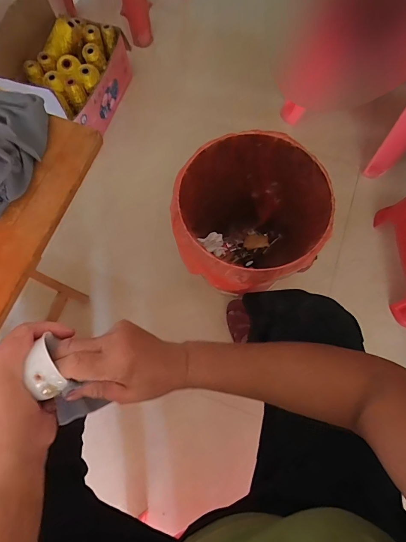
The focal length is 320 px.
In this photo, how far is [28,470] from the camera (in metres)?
0.263

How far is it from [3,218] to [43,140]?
0.112 metres

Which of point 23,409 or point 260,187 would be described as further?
point 260,187

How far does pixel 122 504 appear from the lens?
75.8 cm

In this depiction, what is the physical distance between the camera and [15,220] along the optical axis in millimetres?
380

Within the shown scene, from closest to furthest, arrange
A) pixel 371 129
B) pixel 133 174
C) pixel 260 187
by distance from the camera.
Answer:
pixel 260 187 < pixel 371 129 < pixel 133 174

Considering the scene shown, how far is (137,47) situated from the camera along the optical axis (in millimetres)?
1162

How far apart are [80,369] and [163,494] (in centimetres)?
65.7

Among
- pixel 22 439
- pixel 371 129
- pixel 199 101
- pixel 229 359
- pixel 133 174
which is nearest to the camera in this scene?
pixel 22 439

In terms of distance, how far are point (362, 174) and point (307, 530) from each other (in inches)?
39.64

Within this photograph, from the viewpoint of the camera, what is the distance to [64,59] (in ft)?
3.024

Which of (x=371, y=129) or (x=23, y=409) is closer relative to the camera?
(x=23, y=409)

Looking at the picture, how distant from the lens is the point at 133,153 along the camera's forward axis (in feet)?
4.474

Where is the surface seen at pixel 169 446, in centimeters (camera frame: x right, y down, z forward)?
(-7.8, 41.6, 76.8)

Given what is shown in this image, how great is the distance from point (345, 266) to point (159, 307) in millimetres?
535

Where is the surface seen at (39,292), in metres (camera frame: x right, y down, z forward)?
(-0.464, 0.062, 0.914)

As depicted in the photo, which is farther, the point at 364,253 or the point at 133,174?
the point at 133,174

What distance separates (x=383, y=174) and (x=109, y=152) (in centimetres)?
104.1

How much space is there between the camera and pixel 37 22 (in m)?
0.931

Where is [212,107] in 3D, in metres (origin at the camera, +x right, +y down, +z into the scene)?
(0.035, -0.584, 1.155)

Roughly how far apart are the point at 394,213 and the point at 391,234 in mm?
61

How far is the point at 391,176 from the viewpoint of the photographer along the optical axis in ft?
3.086

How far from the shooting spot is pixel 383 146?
36.41 inches
